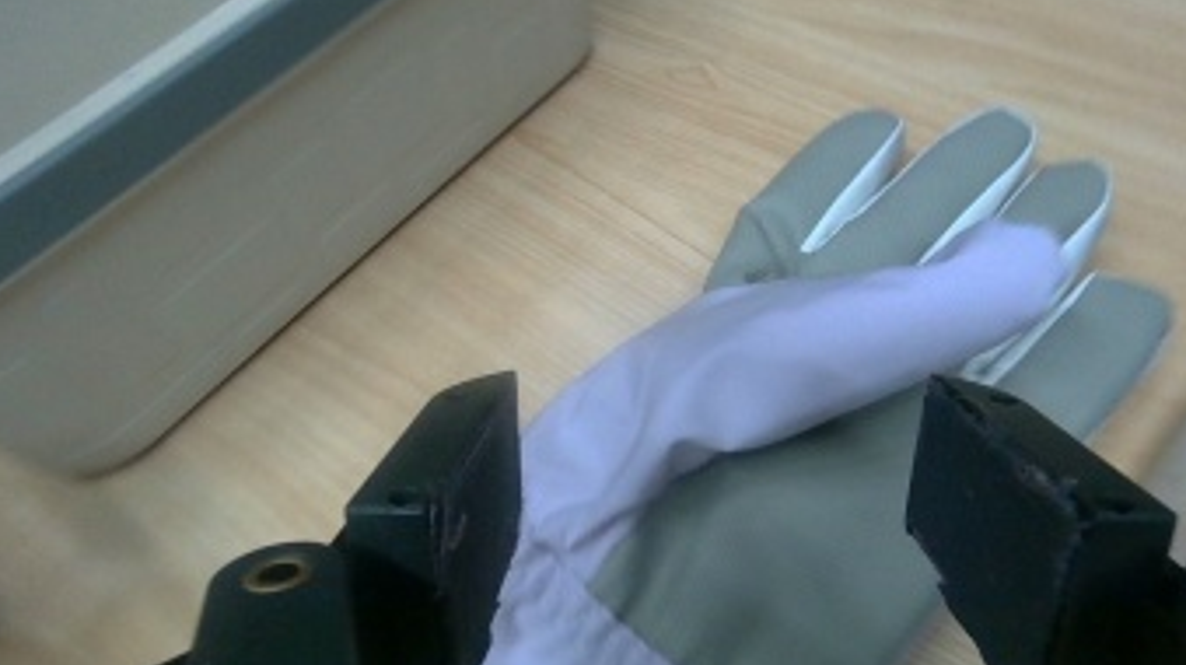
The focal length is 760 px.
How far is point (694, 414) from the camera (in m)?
0.166
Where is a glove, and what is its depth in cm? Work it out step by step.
Pixel: (718, 600)
Opposite edges: (596, 368), (912, 629)
Apparent size = sqrt((912 - 596)^2 + (629 - 368)^2) = 410 px
Physical size: about 9.3 cm
Distance = focal length * physical size / apparent size = 760 * 9.3 / 410 = 17.2 cm
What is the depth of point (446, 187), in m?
0.272
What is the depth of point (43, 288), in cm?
17.6
